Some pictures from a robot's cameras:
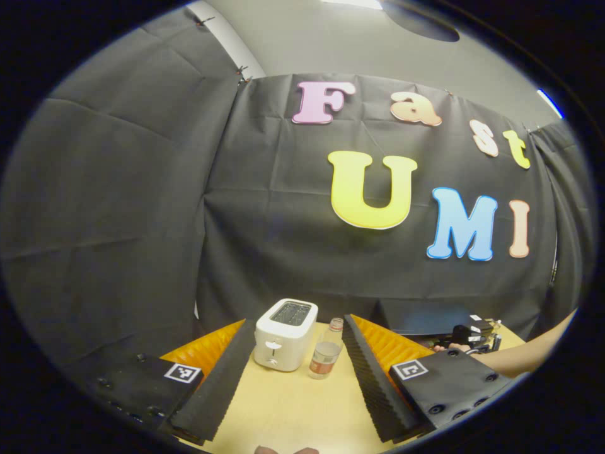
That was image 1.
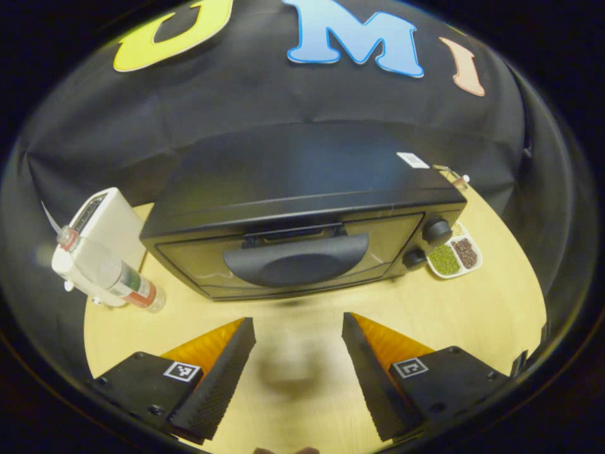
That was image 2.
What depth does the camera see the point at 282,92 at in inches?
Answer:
Depth: 14.7 inches.
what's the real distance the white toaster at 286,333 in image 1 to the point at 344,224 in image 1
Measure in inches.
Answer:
About 19.1 inches.
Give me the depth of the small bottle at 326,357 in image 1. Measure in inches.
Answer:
15.3 inches from the camera.
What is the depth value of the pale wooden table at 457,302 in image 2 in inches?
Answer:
Depth: 10.2 inches.
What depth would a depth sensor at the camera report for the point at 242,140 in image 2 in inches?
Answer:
That's 10.5 inches.
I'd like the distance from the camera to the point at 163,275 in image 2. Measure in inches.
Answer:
Roughly 12.5 inches from the viewpoint.
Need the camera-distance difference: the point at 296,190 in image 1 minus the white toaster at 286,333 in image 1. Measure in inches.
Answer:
14.4 inches.
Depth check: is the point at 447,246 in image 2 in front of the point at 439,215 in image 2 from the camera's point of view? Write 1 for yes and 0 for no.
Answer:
0
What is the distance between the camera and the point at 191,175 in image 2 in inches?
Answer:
Approximately 7.9 inches.
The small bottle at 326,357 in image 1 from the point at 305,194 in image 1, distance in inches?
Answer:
The distance is about 25.1 inches.
